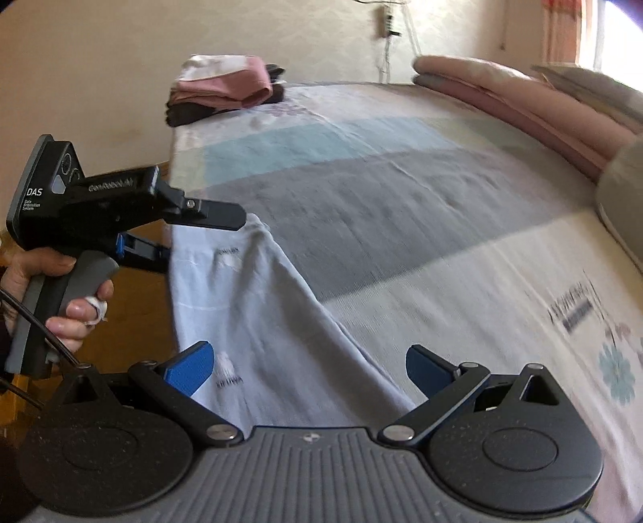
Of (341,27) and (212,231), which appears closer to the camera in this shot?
(212,231)

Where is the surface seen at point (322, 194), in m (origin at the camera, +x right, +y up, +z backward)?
(0.013, 0.098, -0.349)

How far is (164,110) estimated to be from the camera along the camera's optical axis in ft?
3.937

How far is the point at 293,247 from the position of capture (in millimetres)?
284

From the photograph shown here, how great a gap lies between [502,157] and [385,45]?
1.420 metres

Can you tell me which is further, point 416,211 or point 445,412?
point 416,211

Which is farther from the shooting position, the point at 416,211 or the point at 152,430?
the point at 416,211

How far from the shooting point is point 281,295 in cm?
23.5

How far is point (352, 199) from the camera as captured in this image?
34.0 cm

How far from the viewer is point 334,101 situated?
0.683m

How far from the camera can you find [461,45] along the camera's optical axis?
1.441 meters

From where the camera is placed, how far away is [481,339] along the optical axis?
0.207 m

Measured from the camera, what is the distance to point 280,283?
9.53 inches

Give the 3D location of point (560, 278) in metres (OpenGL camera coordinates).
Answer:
(0.281, -0.003, -0.252)

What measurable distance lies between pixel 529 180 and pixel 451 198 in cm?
23.2

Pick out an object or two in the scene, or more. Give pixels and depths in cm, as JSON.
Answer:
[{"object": "bed cover", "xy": [381, 201], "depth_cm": 33.7}, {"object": "pale grey-blue garment", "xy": [257, 317], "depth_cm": 22.5}]

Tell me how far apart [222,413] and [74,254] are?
0.513 feet

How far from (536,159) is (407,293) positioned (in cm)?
57.9
